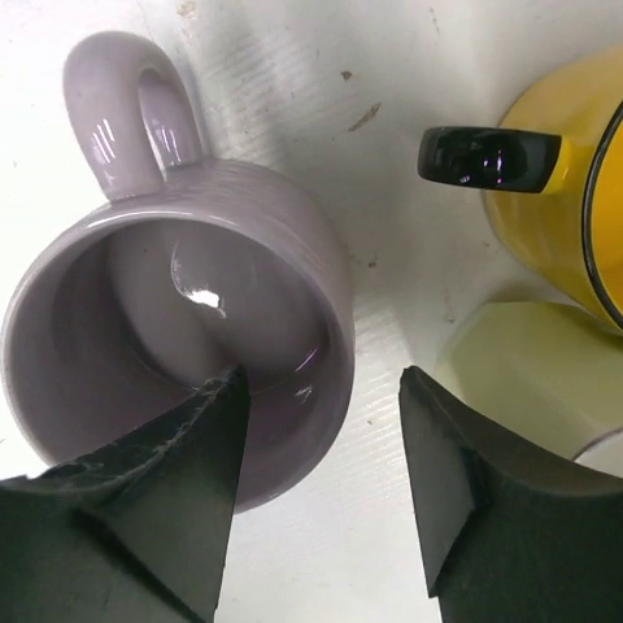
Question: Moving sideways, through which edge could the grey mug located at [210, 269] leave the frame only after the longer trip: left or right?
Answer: right

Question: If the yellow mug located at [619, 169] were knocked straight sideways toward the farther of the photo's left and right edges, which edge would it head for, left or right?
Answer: left

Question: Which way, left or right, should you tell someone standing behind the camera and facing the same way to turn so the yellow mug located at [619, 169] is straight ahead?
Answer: right

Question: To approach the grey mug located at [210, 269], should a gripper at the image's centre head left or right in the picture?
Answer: left

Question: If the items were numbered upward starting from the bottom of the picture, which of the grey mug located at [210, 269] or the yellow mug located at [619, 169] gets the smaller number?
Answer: the grey mug

